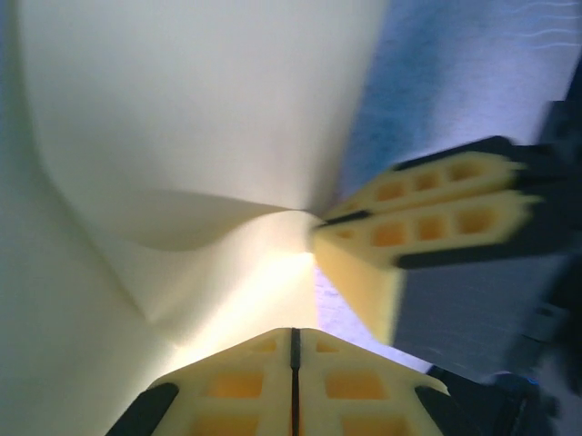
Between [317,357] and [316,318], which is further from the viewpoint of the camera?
[316,318]

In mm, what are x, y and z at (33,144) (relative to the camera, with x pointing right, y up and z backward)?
(-43, 12, -59)

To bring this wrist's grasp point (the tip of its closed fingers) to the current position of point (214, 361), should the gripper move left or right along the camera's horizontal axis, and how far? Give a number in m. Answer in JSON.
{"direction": "left", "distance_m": 0.017}

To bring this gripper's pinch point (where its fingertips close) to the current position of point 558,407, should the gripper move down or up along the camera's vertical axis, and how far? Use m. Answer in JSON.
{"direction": "down", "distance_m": 0.021}

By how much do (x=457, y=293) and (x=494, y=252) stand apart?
0.014 meters

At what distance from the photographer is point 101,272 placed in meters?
0.075

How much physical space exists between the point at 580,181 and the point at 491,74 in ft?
0.543

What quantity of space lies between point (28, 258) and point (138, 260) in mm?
21

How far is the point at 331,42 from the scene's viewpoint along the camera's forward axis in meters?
0.105

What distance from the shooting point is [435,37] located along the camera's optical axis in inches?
5.98

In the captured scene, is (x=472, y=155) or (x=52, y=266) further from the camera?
(x=472, y=155)

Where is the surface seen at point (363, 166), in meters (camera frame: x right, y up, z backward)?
(0.029, 0.020, -0.141)

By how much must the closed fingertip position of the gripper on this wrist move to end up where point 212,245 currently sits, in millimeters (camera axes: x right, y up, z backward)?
(-22, 27, -2)

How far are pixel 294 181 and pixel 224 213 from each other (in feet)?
0.091

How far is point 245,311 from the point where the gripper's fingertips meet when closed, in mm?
27

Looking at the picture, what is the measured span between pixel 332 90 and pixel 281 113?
0.077 ft

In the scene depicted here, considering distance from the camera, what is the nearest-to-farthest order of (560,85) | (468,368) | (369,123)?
1. (468,368)
2. (369,123)
3. (560,85)

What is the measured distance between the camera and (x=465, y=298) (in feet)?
0.297

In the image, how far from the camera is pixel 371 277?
0.325ft

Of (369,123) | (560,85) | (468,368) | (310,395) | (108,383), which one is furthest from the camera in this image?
(560,85)

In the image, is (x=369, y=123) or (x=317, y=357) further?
(x=369, y=123)

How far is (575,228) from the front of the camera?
0.079 metres

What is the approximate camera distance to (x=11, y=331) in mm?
65

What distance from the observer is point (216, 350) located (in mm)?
110

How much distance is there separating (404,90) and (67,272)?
5.33 inches

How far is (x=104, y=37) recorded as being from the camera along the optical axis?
0.203 ft

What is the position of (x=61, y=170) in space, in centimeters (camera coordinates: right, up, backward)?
(-4.2, 0.9, -6.3)
